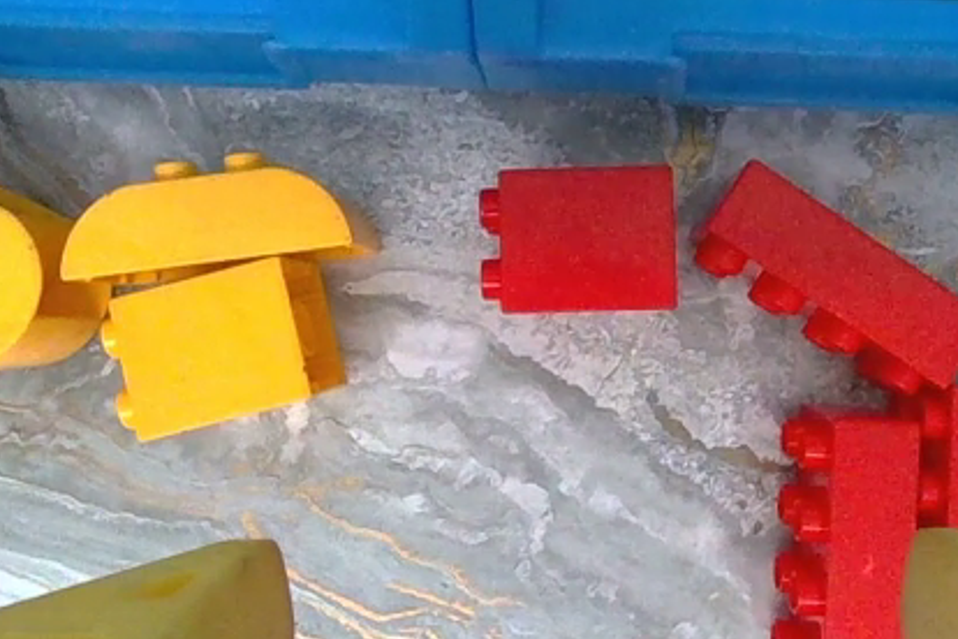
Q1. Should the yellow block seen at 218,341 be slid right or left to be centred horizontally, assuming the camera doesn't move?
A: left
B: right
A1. B: right

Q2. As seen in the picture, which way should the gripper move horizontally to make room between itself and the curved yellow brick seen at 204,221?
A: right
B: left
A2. A: right

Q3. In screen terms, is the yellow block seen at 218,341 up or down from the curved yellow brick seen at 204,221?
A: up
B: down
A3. B: down

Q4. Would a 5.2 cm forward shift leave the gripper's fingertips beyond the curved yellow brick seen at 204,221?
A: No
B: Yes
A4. A: No

